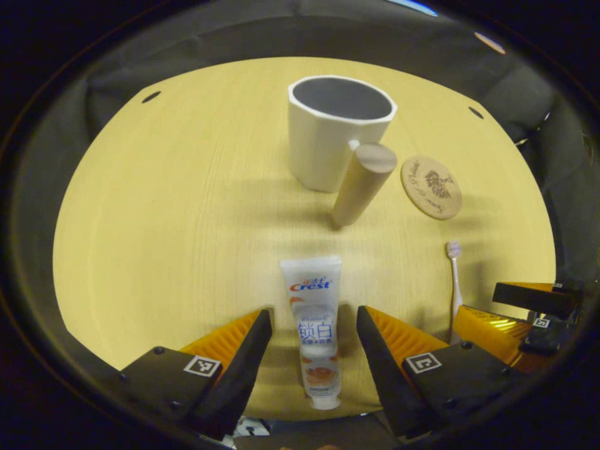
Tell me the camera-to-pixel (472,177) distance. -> Approx. 19.7 cm.
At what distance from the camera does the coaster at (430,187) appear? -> Approx. 18.8 cm.
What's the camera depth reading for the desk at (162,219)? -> Approx. 17.3 cm.
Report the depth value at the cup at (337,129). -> Approx. 10.2 cm.
